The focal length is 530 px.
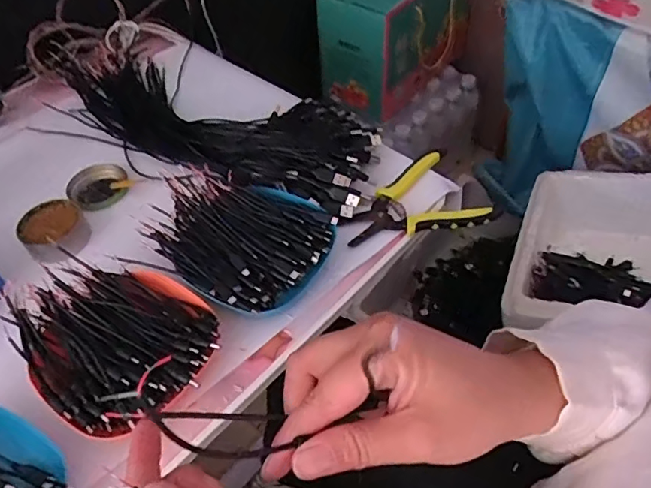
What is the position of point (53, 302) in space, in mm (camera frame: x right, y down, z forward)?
(-232, 50, 454)

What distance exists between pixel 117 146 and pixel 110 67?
0.161 meters

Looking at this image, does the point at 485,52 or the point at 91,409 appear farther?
the point at 485,52

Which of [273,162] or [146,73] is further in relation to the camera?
[146,73]

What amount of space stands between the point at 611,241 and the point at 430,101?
49.5 centimetres

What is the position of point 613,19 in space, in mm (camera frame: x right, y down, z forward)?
(404, -315, 748)

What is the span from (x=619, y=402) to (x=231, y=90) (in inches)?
23.69

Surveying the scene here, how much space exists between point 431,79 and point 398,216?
2.270ft

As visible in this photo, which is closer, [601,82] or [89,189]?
[89,189]

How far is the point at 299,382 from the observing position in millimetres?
269

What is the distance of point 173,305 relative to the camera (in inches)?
18.49

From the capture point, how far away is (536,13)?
2.601ft

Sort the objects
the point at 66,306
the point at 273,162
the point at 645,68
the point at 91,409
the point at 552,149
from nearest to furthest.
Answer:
the point at 91,409, the point at 66,306, the point at 273,162, the point at 645,68, the point at 552,149

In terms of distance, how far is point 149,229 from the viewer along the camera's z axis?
512mm

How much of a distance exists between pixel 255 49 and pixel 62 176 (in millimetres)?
732

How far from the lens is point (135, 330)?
1.482ft

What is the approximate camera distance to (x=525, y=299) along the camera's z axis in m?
0.660

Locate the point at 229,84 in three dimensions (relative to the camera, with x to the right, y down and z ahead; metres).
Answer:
(-0.131, -0.218, 0.729)

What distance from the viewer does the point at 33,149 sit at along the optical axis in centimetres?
66.1

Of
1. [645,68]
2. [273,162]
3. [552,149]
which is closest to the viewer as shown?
[273,162]

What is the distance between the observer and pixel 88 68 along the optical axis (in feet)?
2.413

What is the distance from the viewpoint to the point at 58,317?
447 millimetres

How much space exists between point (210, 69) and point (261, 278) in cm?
39.3
